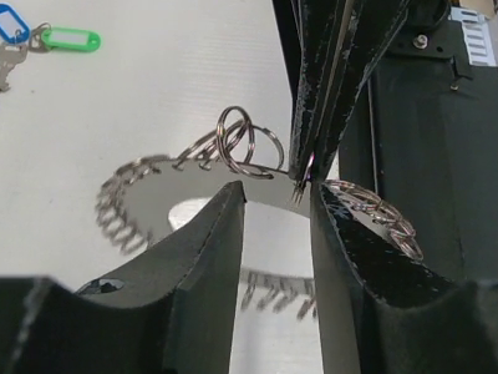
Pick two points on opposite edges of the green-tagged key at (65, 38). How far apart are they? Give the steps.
True size: about 4.9 cm
Edges: (41, 36), (99, 42)
Size in pixels = sqrt((99 - 41)^2 + (42 - 36)^2) = 58 px
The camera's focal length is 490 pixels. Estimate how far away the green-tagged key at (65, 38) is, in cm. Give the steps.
Distance = focal length * true size / size in pixels = 490 * 4.9 / 58 = 41.4 cm
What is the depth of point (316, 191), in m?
0.138
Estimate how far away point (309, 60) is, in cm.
14.3
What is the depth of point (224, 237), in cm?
10.7
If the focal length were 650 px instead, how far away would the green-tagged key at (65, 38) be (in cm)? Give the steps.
Distance = focal length * true size / size in pixels = 650 * 4.9 / 58 = 54.9 cm
